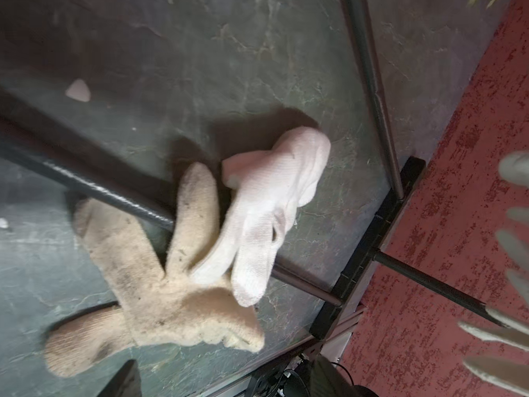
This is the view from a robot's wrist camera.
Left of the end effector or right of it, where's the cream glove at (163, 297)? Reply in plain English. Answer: The side of the gripper that the cream glove at (163, 297) is on is the left.
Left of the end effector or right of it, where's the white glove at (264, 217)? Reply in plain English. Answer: The side of the gripper that the white glove at (264, 217) is on is the right.
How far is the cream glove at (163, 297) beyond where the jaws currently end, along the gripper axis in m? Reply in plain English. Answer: Along where the gripper points, the separation between its tips and the cream glove at (163, 297) is 0.072 meters.
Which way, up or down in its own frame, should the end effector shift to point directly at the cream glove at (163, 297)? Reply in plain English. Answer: In gripper coordinates, pointing straight at the cream glove at (163, 297) requires the gripper to move down.
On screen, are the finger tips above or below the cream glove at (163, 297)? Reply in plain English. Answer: The finger tips appear below the cream glove at (163, 297) in the 2D image.
